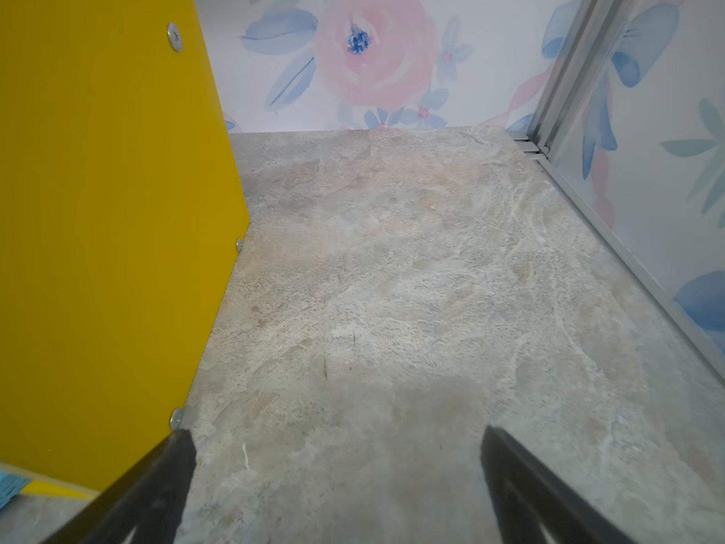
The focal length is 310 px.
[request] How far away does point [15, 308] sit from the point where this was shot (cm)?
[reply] 7.7cm.
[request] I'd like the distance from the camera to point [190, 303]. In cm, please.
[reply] 17.1cm.
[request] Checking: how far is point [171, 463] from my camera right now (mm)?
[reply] 74mm.
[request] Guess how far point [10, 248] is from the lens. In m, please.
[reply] 0.076m.
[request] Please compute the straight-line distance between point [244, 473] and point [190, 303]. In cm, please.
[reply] 9.1cm.
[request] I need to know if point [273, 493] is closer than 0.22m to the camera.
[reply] Yep.
